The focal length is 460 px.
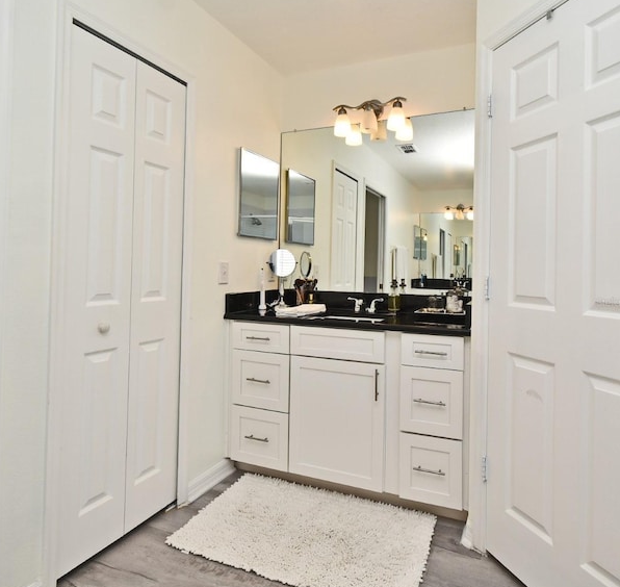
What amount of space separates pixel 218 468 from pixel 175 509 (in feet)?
1.18

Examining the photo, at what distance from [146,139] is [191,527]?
169cm

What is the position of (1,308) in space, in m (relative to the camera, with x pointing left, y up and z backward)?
(0.94, -0.05, -1.40)

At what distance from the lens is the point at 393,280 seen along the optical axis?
9.27ft

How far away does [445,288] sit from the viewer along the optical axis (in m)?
2.69

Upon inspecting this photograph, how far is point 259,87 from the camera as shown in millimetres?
2860

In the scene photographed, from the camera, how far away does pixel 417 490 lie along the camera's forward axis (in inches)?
83.4

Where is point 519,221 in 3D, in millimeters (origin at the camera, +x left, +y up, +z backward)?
(-775, 267, -1697)

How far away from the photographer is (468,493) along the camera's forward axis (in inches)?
78.5

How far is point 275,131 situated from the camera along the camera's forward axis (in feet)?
10.0

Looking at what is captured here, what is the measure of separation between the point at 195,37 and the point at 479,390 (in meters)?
2.12

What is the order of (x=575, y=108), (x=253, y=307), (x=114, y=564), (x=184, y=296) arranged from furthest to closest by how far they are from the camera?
(x=253, y=307) > (x=184, y=296) > (x=114, y=564) > (x=575, y=108)

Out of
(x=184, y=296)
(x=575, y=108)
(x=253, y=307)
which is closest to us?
(x=575, y=108)

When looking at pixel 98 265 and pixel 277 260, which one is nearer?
pixel 98 265

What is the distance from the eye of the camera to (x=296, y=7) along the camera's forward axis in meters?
2.29

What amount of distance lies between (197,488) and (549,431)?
168cm

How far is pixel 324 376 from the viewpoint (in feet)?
7.67

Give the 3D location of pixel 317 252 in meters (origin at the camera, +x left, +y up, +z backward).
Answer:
(-0.05, 0.27, -3.06)

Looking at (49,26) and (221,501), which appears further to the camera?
(221,501)

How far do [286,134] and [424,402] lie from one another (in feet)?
6.51

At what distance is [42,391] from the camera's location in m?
1.56

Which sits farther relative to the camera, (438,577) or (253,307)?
(253,307)

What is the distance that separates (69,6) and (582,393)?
84.4 inches
